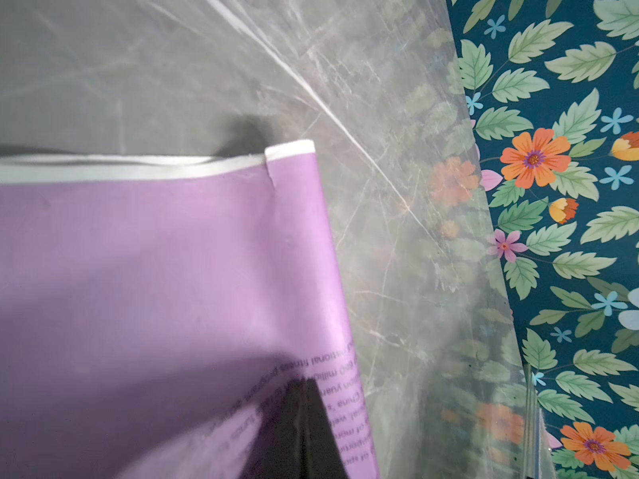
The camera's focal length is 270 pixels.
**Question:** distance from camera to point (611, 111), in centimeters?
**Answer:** Estimated at 39.0 centimeters.

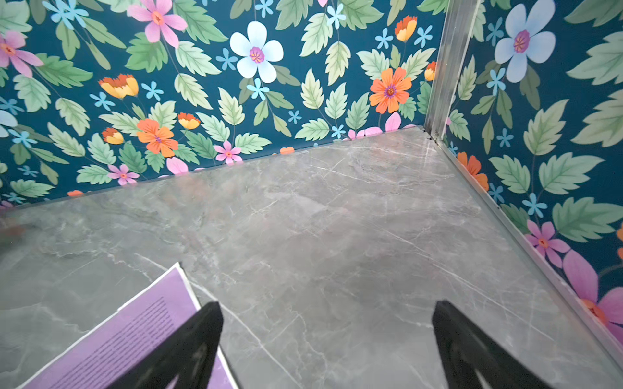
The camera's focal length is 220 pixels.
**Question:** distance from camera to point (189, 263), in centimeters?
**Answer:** Estimated at 33.2 centimeters.

